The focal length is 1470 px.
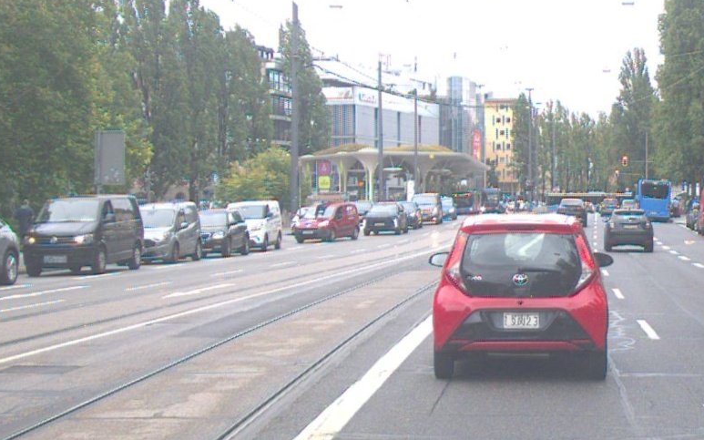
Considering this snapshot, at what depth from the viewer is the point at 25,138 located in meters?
70.3

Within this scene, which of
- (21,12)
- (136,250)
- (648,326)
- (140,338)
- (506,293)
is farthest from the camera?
(21,12)

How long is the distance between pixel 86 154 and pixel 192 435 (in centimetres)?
6074

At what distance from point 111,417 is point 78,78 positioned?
207ft

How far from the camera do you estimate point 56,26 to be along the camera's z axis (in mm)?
65848

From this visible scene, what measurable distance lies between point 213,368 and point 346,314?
7.01 metres

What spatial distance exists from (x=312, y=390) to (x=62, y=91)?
60862 mm

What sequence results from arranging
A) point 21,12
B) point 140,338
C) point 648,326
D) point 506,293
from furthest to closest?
point 21,12, point 648,326, point 140,338, point 506,293

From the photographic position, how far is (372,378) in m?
13.5

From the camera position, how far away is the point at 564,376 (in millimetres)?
13371

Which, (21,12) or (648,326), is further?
(21,12)

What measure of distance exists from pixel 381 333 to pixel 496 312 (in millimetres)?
5687

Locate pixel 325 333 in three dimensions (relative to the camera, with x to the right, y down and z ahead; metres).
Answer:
(-0.32, 1.33, 18.41)

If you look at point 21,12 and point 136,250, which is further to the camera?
point 21,12

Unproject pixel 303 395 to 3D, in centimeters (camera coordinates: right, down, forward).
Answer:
(-38, 138, 1235)

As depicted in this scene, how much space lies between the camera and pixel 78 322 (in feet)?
67.9

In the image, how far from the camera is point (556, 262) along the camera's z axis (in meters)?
12.9

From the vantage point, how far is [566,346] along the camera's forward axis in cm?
1271

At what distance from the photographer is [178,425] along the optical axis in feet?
35.0

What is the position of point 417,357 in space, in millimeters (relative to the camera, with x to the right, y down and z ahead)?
(681, 1364, 15324)

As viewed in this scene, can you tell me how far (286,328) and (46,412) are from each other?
7679 millimetres

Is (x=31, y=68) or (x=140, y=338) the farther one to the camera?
(x=31, y=68)

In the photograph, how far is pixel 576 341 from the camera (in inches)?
499
